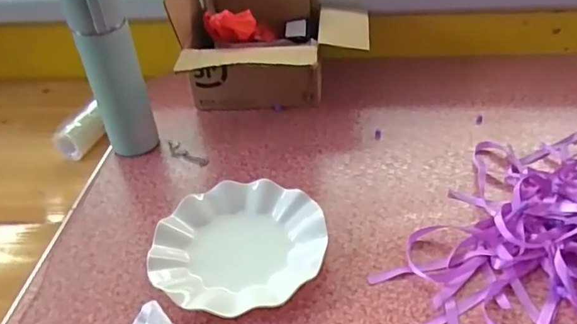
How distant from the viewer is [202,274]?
0.517m

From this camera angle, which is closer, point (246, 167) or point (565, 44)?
point (246, 167)

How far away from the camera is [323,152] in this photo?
674mm

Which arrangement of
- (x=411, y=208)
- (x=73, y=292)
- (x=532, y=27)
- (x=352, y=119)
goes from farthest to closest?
(x=532, y=27), (x=352, y=119), (x=411, y=208), (x=73, y=292)

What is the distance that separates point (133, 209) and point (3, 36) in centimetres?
65.2

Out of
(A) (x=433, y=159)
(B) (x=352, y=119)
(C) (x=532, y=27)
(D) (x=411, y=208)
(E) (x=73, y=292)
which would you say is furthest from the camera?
(C) (x=532, y=27)

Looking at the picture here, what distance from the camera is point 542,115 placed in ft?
2.312

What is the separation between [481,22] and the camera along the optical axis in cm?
82.7

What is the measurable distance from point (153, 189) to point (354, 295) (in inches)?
11.50

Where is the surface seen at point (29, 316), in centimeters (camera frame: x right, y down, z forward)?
(-25.5, 15.2, 49.6)

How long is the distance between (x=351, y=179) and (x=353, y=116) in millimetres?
146

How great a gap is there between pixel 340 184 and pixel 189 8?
35.4 centimetres

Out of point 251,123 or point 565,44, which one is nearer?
point 251,123

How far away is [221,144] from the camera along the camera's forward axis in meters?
0.701

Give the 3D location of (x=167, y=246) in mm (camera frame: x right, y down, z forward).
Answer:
(-130, 91, 539)

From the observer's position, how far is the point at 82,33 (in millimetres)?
576

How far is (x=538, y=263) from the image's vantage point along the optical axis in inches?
19.79

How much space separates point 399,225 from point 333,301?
127mm

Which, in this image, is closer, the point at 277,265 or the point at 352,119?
the point at 277,265

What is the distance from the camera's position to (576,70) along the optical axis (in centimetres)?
79.3

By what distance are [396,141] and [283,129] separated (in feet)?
0.531

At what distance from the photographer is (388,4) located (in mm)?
816

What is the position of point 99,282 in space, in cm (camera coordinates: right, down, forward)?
(-19.9, 12.6, 52.8)
